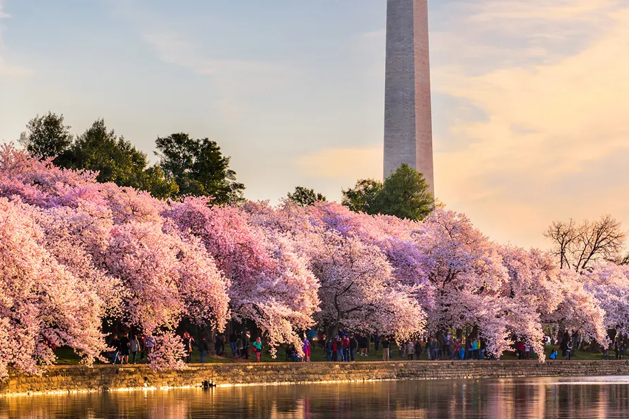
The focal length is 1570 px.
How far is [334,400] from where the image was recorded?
54.5m

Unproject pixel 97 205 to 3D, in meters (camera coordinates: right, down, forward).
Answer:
(-10.39, -0.18, 75.54)

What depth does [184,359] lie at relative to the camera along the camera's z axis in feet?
261

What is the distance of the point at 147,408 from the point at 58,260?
2065 cm

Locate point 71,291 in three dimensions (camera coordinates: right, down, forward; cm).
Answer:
(-948, 321, 6160)

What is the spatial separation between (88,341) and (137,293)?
7.97 m

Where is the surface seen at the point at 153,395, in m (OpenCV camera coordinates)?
(-6.18, 7.15, 60.45)

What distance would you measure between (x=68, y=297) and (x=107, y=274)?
10.0 metres

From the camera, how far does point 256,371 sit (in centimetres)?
7709

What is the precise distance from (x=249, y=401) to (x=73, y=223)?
20577 mm

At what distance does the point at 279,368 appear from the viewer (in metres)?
78.2

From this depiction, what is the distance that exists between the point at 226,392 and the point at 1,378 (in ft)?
35.3

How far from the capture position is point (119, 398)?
57849 millimetres

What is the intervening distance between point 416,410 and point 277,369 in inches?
1296

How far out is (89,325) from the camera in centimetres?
6353

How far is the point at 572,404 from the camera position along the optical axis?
49888 millimetres

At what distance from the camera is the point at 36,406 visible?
165ft

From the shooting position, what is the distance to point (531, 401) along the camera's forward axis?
177 feet
